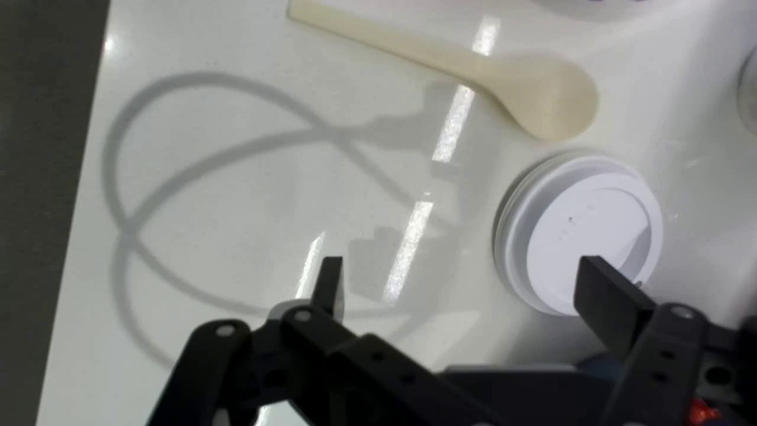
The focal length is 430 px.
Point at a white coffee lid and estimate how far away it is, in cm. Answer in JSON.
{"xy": [582, 207], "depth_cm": 23.2}
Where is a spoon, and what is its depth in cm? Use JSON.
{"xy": [540, 84], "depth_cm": 20.1}
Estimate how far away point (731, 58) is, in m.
0.220
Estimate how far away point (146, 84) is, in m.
0.181
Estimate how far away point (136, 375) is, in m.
0.222
